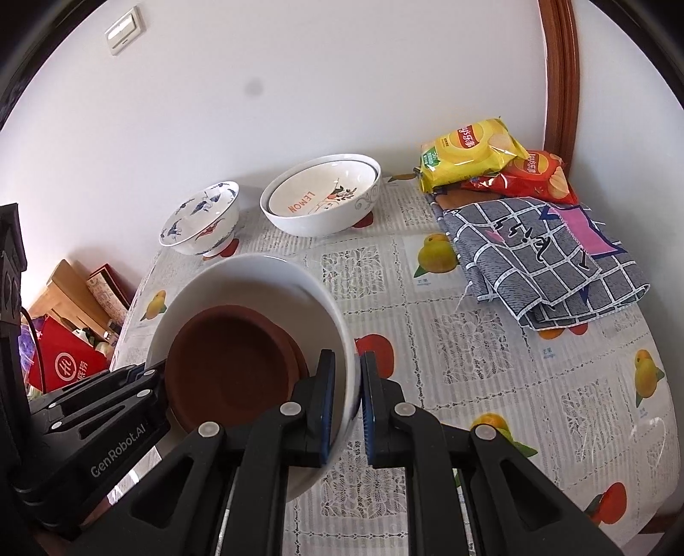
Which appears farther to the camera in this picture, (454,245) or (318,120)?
(318,120)

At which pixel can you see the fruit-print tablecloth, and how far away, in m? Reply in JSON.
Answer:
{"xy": [492, 351], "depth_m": 0.237}

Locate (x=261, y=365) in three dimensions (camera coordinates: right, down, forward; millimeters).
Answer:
(-41, 35, 117)

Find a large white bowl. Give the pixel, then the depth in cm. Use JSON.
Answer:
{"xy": [257, 282], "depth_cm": 13.3}

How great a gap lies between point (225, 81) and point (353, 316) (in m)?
0.462

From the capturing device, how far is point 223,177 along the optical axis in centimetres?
47.1

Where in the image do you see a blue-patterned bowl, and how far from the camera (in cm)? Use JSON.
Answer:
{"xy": [201, 218], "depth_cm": 48.0}

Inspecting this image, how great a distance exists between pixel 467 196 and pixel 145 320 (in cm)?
61.2

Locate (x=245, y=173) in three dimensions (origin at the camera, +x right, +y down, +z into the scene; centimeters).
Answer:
(-20.9, -24.1, 47.2)

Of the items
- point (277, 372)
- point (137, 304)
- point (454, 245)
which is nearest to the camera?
point (277, 372)

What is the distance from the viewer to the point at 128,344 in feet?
1.185

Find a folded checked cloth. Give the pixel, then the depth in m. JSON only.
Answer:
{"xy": [547, 261], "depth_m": 0.252}

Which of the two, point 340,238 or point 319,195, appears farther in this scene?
point 319,195

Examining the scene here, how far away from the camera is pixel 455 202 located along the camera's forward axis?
375 mm

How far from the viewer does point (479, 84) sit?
34.0 centimetres

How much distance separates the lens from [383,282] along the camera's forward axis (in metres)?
0.323

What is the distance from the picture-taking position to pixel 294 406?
3.10 inches

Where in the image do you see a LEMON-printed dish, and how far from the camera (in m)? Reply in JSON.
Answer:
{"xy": [323, 195], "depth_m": 0.457}

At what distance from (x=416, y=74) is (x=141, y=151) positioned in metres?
0.579

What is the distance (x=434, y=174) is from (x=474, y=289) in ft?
0.676

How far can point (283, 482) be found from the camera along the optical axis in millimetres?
53

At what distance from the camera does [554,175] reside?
0.936 feet
